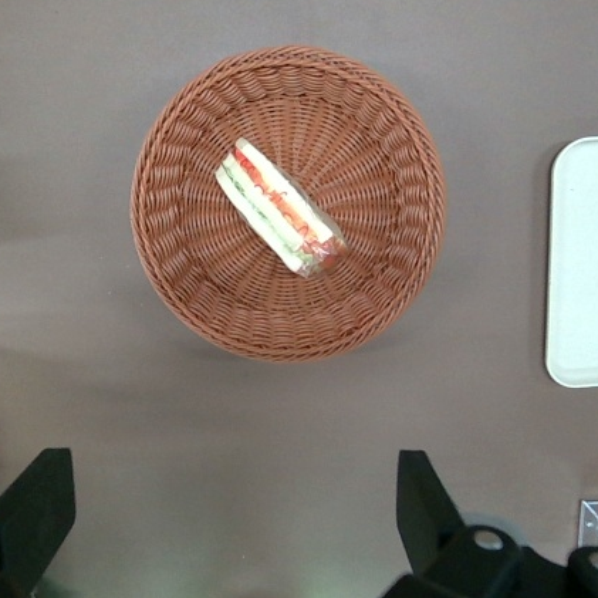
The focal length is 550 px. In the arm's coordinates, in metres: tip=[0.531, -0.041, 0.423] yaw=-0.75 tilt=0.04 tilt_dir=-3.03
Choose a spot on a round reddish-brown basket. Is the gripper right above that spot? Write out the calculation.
Round reddish-brown basket: at (176, 223)
Going straight down, the gripper lands at: (276, 255)
Error right in the picture ~ -0.099 m
Error up in the picture ~ 0.035 m
Picture right, in the arm's axes = (cos(yaw), sin(yaw)) = (cos(-0.75), sin(-0.75)) = (0.732, -0.682)
Picture up, in the arm's axes = (-sin(yaw), cos(yaw)) = (0.682, 0.732)
Move = error right * picture right + error up * picture up = -0.099 * (0.732, -0.682) + 0.035 * (0.682, 0.732) = (-0.049, 0.093) m
New position = tip + move = (0.531, -0.041) + (-0.049, 0.093) = (0.482, 0.052) m
Length of the move = sqrt((-0.049)**2 + 0.093**2) = 0.105 m
Lined up (within 0.02 m)? 0.105 >= 0.02, so no
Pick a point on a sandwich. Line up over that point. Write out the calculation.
Sandwich: at (280, 209)
Going straight down, the gripper lands at: (276, 255)
Error right in the picture ~ 0.007 m
Error up in the picture ~ 0.053 m
Picture right, in the arm's axes = (cos(yaw), sin(yaw)) = (cos(-0.75), sin(-0.75)) = (0.732, -0.682)
Picture up, in the arm's axes = (-sin(yaw), cos(yaw)) = (0.682, 0.732)
Move = error right * picture right + error up * picture up = 0.007 * (0.732, -0.682) + 0.053 * (0.682, 0.732) = (0.041, 0.034) m
New position = tip + move = (0.531, -0.041) + (0.041, 0.034) = (0.572, -0.007) m
Length of the move = sqrt(0.041**2 + 0.034**2) = 0.053 m
Already lined up (within 0.02 m)? 0.053 >= 0.02, so no
